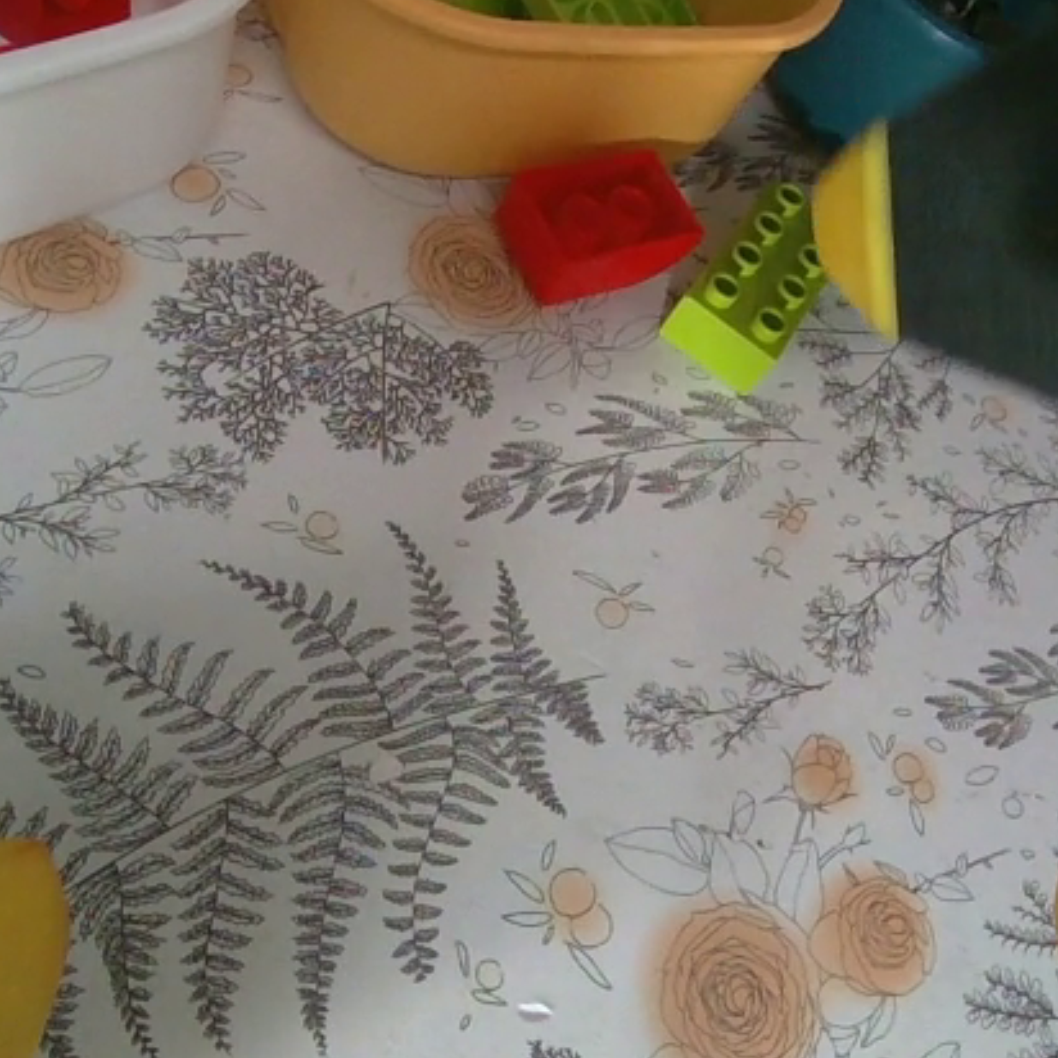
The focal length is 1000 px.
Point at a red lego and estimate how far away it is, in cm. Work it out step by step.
Location: (591, 229)
Edges: (507, 245), (687, 203)
Size in pixels = √((687 - 507)² + (245 - 203)²) = 185 px
Physical size ≈ 5.2 cm
Distance from the camera = focal length · physical size / size in pixels = 1000 · 5.2 / 185 = 28.1 cm
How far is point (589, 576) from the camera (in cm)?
25.1
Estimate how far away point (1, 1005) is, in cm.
8.5
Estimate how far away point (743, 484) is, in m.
0.28
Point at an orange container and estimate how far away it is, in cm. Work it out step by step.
Location: (437, 88)
Edges: (281, 35), (812, 35)
Size in pixels = 812 - 281 = 531 px
Physical size ≈ 14.1 cm
Distance from the camera = focal length · physical size / size in pixels = 1000 · 14.1 / 531 = 26.6 cm
